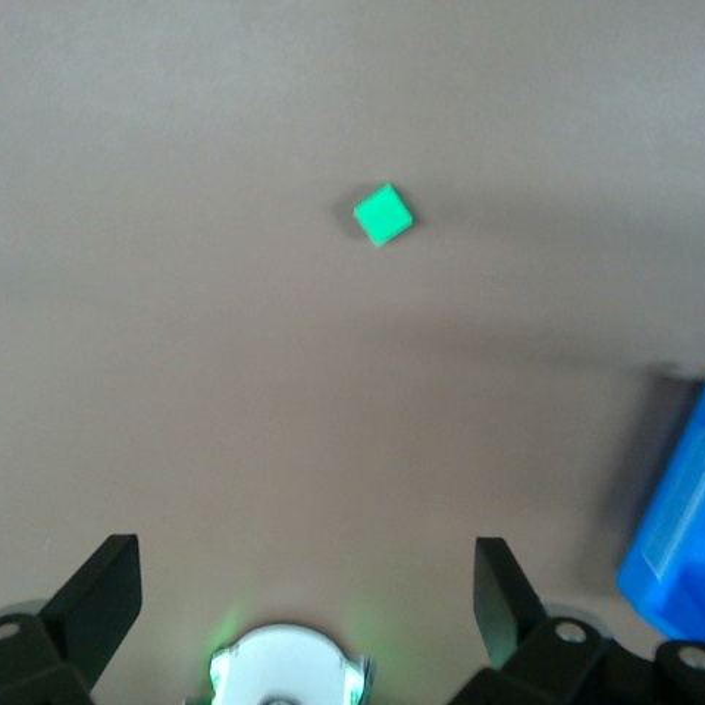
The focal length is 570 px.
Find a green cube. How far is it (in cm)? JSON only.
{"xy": [384, 213], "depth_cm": 46.0}
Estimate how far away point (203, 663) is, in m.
0.69
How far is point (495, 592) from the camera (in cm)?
12.9
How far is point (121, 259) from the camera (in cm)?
51.3
